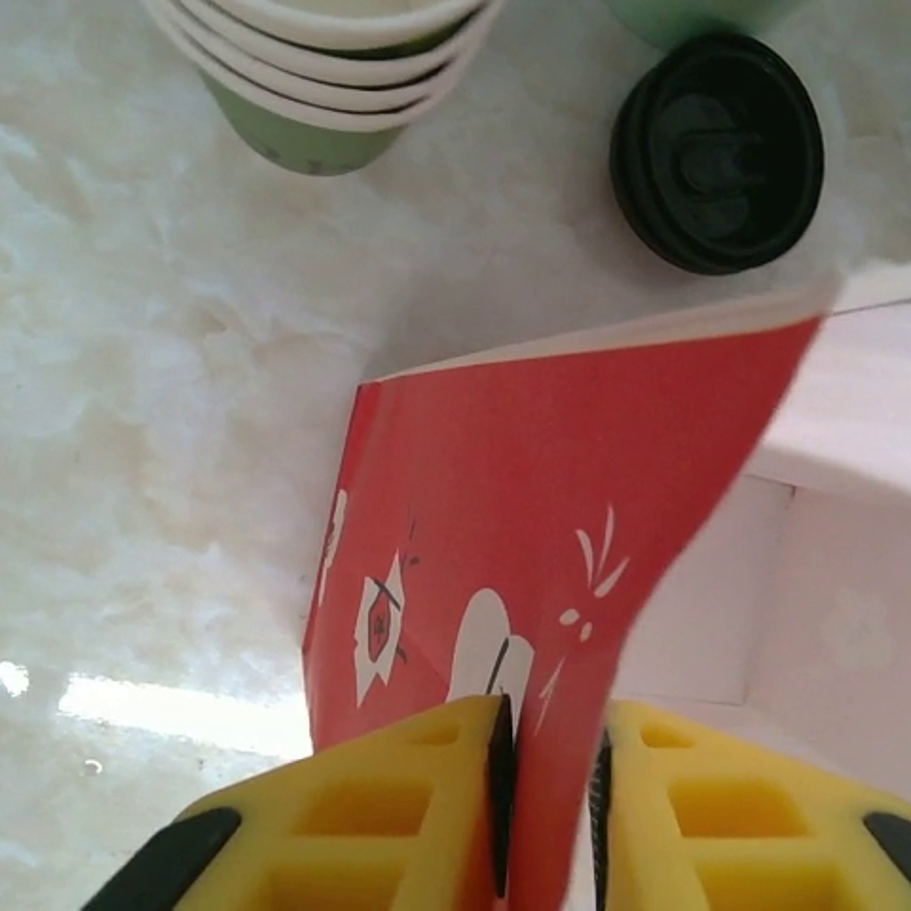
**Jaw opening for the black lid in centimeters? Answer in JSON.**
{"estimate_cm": 9.0}

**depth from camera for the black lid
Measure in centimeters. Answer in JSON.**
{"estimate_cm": 30.8}

